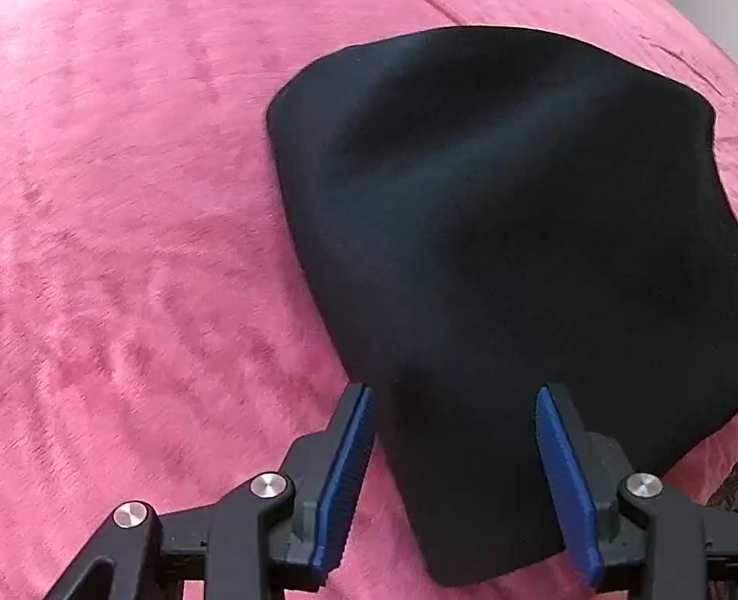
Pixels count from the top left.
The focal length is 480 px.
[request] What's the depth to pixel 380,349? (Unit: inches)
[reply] 6.1 in
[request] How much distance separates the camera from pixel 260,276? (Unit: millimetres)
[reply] 209 mm
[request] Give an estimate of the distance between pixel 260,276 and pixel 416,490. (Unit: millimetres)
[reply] 113 mm
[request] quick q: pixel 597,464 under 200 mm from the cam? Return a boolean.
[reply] true
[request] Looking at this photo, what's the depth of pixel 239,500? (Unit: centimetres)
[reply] 7.9 cm
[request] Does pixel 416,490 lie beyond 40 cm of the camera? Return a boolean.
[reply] false
